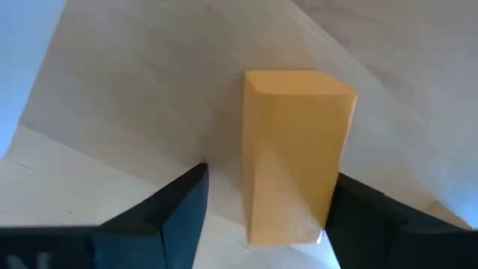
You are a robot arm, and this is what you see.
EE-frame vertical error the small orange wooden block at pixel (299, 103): 0.040 meters up
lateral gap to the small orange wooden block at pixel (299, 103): 0.007 meters right
